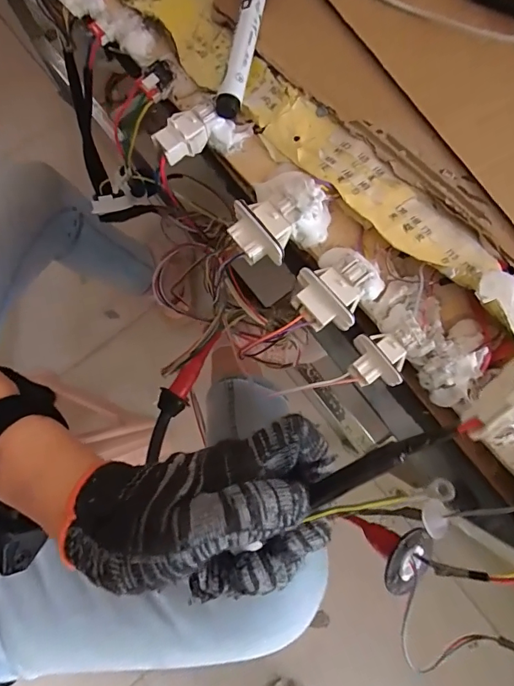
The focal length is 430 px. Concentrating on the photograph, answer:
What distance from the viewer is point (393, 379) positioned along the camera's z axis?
0.783 ft

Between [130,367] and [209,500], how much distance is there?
929mm

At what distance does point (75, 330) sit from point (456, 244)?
96.4 cm

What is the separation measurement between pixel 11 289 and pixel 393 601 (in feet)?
3.187

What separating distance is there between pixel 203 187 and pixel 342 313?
13.97 inches

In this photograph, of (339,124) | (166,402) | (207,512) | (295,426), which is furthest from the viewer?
(166,402)

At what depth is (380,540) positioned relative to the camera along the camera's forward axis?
285mm

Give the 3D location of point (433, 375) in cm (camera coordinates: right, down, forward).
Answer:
(9.5, 1.5, 24.0)

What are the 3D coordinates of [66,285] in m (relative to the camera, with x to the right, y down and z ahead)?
(-0.446, -0.141, 0.992)

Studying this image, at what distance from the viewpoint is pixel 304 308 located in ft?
0.794

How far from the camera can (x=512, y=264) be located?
25.0 cm

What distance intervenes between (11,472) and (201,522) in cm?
11.7

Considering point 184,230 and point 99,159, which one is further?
point 184,230

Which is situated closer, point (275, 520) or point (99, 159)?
point (275, 520)

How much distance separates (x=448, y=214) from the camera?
256mm

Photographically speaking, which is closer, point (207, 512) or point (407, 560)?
point (207, 512)

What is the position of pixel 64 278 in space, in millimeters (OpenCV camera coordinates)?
(-448, -158, 983)

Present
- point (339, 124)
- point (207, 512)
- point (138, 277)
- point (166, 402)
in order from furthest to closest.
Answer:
point (138, 277), point (166, 402), point (339, 124), point (207, 512)

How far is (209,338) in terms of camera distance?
1.291ft

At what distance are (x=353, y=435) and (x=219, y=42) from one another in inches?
26.15

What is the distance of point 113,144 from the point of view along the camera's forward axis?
0.395 m

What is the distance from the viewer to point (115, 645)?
1.346 feet

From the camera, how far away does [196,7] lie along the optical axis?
0.903 ft
